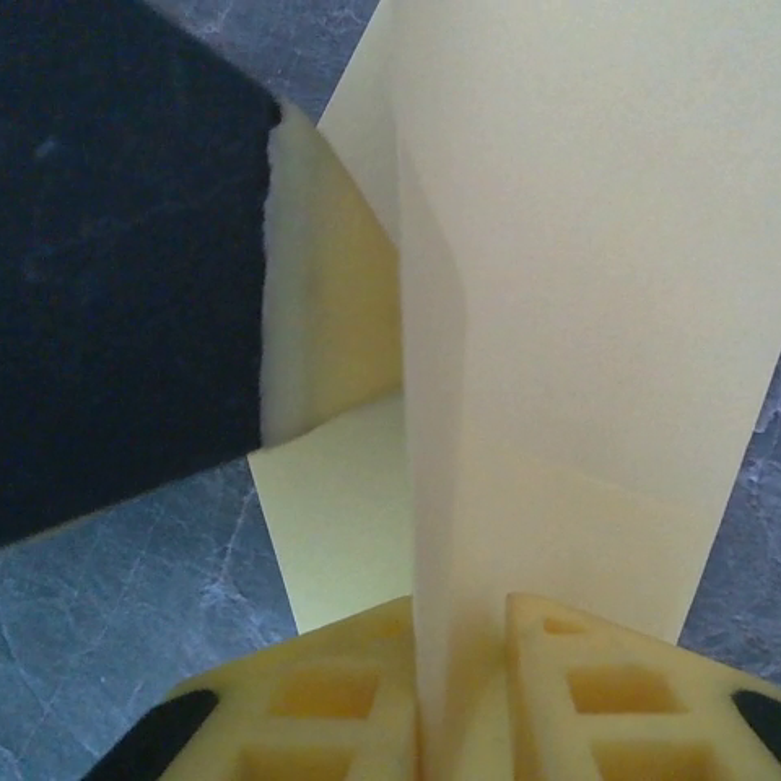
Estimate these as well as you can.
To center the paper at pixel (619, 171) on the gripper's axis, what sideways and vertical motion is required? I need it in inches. Right: 1.0 inches, up: 2.3 inches
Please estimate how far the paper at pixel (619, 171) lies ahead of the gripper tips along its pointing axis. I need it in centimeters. 4.9 centimeters
